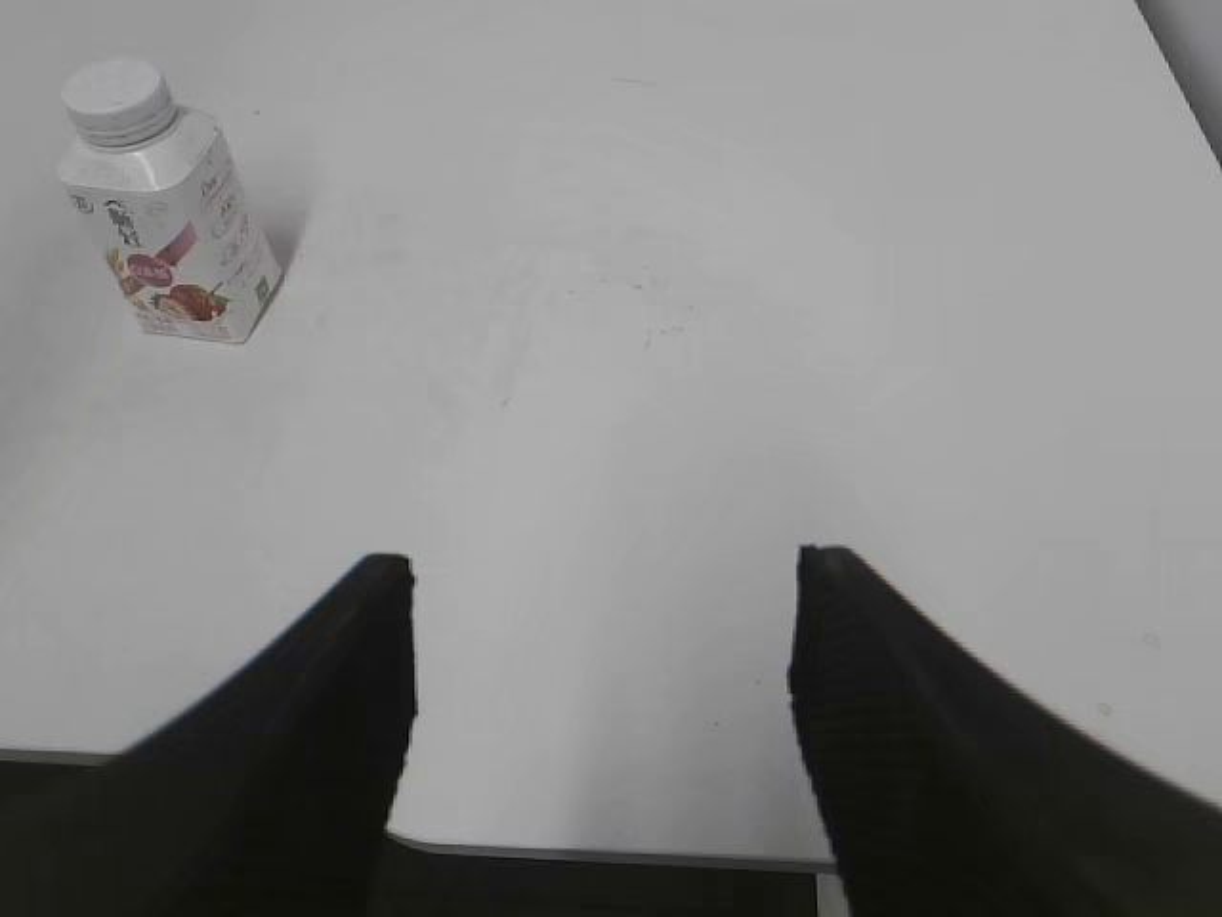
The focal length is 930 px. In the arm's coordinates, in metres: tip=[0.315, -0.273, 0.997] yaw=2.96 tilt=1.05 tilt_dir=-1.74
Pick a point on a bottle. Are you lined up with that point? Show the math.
Bottle: at (146, 170)
Spot straight below the gripper: (614, 914)
Offset right in the image ≈ -0.185 m
Offset up in the image ≈ 0.263 m
Image right, in the arm's axes = (cos(yaw), sin(yaw)) = (cos(2.96), sin(2.96)) = (-0.984, 0.181)
Image up, in the arm's axes = (-sin(yaw), cos(yaw)) = (-0.181, -0.984)
Move = offset right · image right + offset up · image up = -0.185 · (-0.984, 0.181) + 0.263 · (-0.181, -0.984) = (0.134, -0.292) m
Target = tip + move = (0.315, -0.273) + (0.134, -0.292) = (0.449, -0.565) m
Distance to move = √(0.134² + (-0.292)²) = 0.321 m
Lined up (within 0.02 m)? 0.321 ≥ 0.02, so no
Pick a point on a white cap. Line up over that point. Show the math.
White cap: at (121, 104)
Spot straight below the gripper: (614, 914)
Offset right in the image ≈ -0.187 m
Offset up in the image ≈ 0.274 m
Image right, in the arm's axes = (cos(yaw), sin(yaw)) = (cos(2.96), sin(2.96)) = (-0.984, 0.181)
Image up, in the arm's axes = (-sin(yaw), cos(yaw)) = (-0.181, -0.984)
Move = offset right · image right + offset up · image up = -0.187 · (-0.984, 0.181) + 0.274 · (-0.181, -0.984) = (0.134, -0.303) m
Target = tip + move = (0.315, -0.273) + (0.134, -0.303) = (0.449, -0.576) m
Distance to move = √(0.134² + (-0.303)²) = 0.331 m
Lined up before moving (within 0.02 m)? 0.331 ≥ 0.02, so no
